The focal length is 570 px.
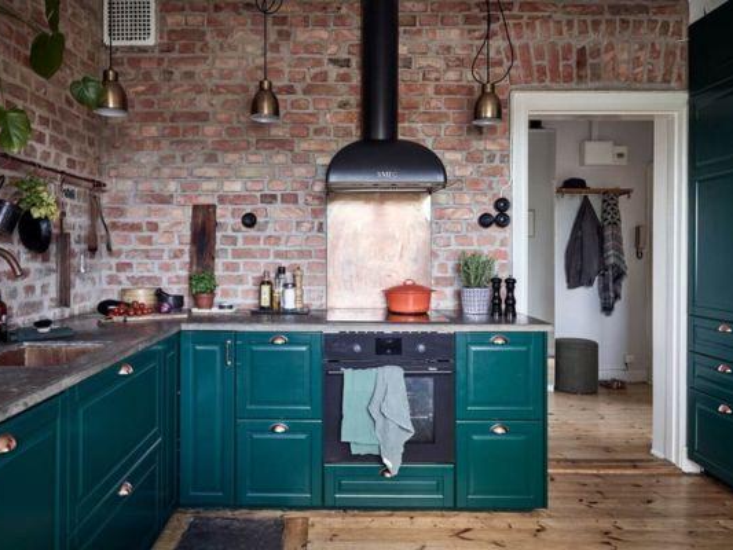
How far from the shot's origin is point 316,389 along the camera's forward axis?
2.82 metres

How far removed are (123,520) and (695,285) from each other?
313 centimetres

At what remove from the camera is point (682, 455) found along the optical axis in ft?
11.1

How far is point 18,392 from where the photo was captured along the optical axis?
4.70 ft

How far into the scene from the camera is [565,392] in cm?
526

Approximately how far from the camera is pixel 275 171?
3.47m

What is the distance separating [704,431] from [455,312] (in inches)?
60.1

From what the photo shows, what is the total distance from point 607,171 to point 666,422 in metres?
3.05

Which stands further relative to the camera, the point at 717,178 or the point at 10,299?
the point at 717,178

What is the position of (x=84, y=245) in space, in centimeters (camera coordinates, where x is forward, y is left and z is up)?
(326, 159, 17)

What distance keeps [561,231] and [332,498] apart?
154 inches

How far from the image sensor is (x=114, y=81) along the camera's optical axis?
2.79m

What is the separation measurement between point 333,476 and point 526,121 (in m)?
2.30

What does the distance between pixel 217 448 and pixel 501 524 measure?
1419 millimetres

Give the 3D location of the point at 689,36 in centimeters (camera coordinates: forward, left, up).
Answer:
(341, -193, 142)

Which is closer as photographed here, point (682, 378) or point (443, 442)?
point (443, 442)

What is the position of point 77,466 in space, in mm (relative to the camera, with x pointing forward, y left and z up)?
(1714, 857, -570)

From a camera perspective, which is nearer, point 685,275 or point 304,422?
point 304,422

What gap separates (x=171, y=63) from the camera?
347 cm

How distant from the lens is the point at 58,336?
2.37 m

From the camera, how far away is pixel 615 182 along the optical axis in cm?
576
